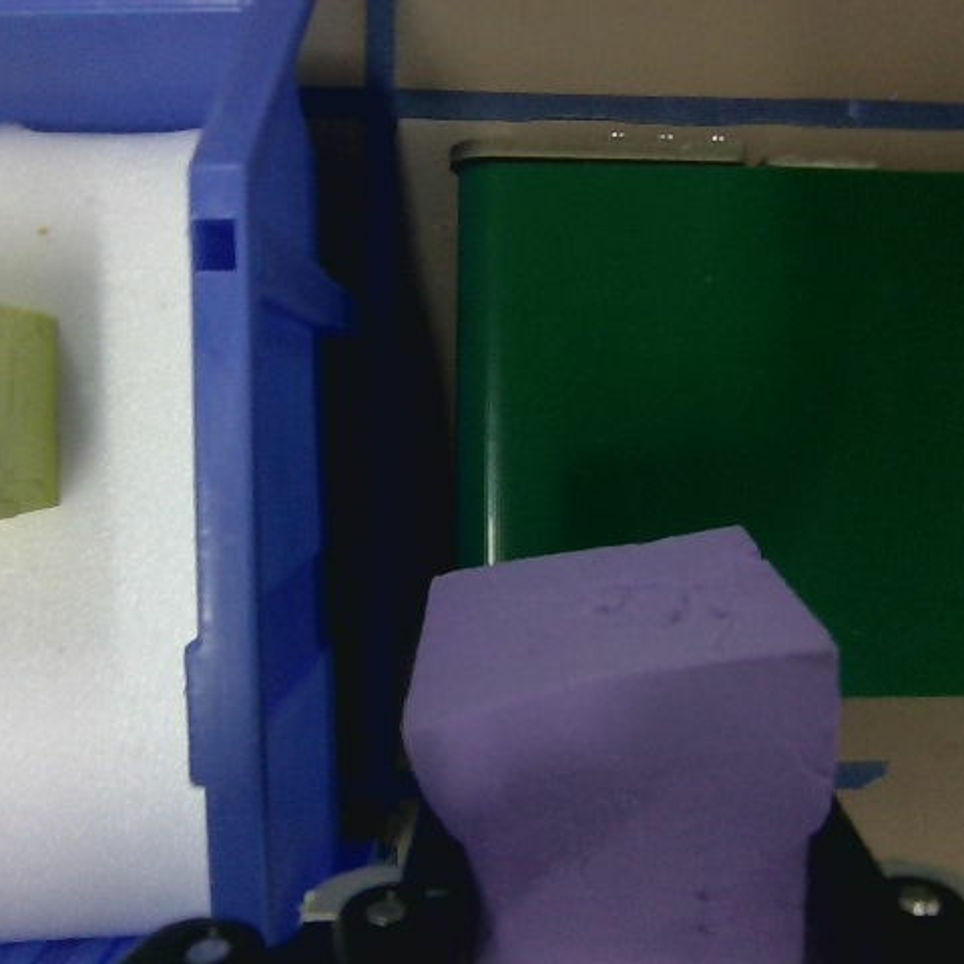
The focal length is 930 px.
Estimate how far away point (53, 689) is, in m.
0.295
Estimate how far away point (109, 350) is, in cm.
29.0
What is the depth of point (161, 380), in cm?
29.1
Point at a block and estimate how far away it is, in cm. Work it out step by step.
Pixel: (629, 754)
Endpoints: (404, 746), (836, 746)
Apparent span = 836 - 404 = 432 px
Actual span ≈ 6.0 cm
Depth = focal length × actual span / apparent span = 930 × 6.0 / 432 = 12.9 cm
